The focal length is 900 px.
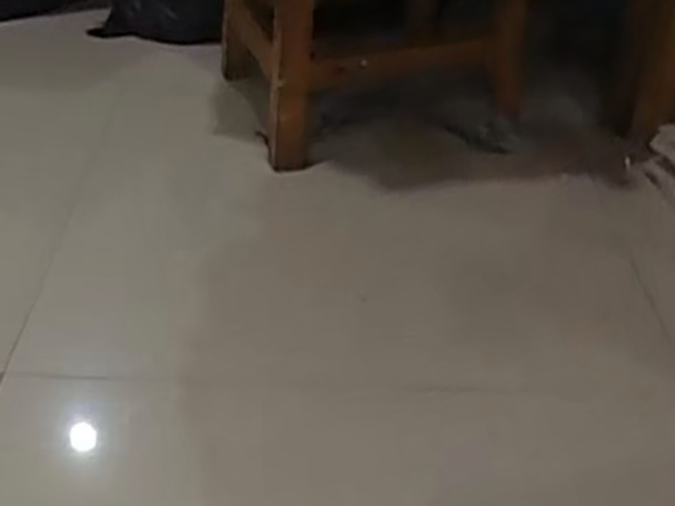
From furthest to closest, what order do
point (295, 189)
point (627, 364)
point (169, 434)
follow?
point (295, 189) → point (627, 364) → point (169, 434)

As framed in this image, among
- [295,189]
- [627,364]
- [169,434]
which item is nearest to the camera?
[169,434]

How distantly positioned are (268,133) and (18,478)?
585 millimetres

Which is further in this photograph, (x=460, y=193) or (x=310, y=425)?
(x=460, y=193)

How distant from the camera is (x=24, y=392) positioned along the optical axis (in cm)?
74.8

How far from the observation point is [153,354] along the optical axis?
79.7cm

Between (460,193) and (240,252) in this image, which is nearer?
(240,252)

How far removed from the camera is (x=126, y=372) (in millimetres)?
776

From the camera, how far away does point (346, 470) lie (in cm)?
69.7

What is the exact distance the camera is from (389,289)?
36.34 inches

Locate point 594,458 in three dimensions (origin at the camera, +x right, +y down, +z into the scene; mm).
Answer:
(203, 165, 748)

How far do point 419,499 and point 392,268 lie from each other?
321 mm

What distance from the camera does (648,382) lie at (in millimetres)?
853

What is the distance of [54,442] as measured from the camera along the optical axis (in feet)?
2.27

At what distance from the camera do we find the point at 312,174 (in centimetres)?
107.3

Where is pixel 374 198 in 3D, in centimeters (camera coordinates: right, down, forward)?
(4.0, -6.2, 104.6)

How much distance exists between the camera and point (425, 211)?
1.04 meters

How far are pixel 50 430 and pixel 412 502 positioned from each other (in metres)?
0.29

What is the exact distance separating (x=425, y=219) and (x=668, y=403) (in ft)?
1.06

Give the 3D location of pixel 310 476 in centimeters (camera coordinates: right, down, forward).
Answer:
(-2.2, 17.1, 68.6)

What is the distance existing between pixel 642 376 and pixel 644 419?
0.225 ft

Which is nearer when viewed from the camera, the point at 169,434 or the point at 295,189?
the point at 169,434

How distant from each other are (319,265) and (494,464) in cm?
29.3
